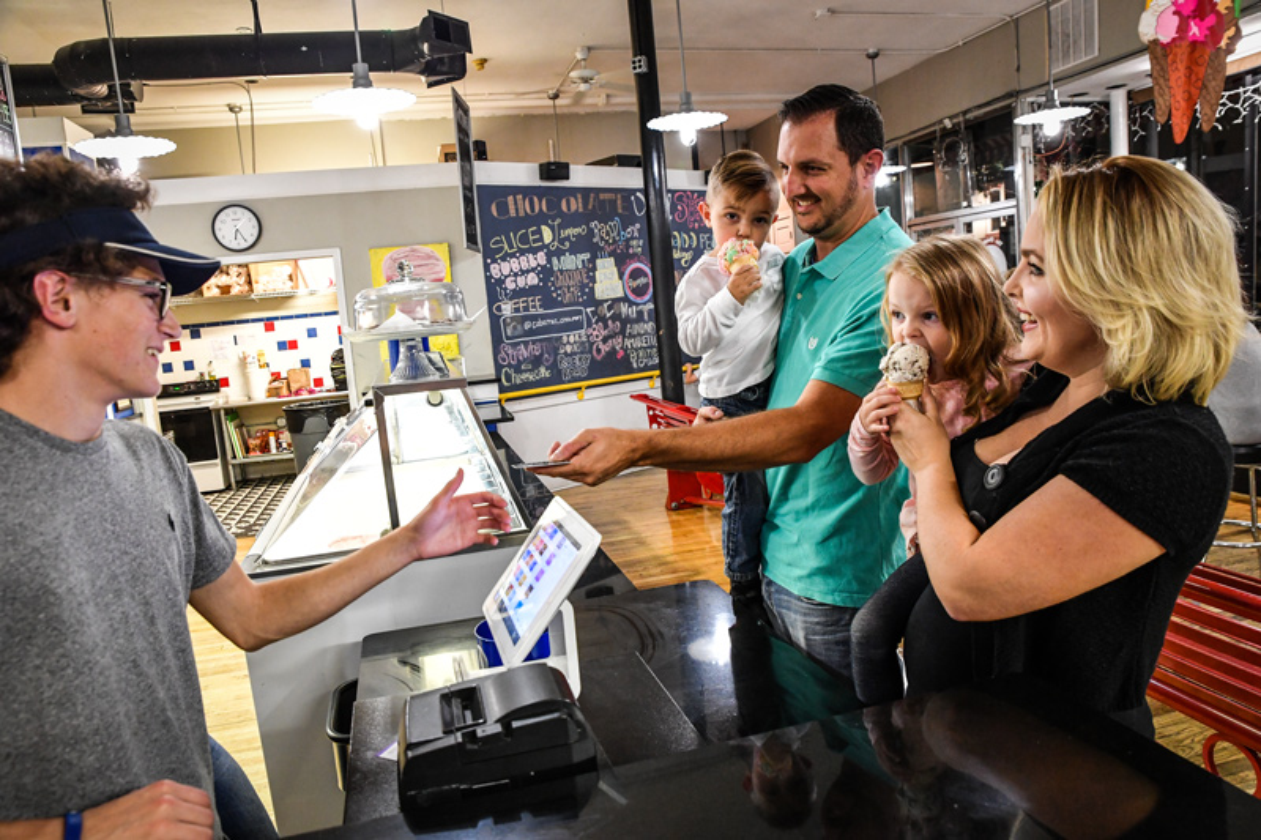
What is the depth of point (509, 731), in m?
1.034
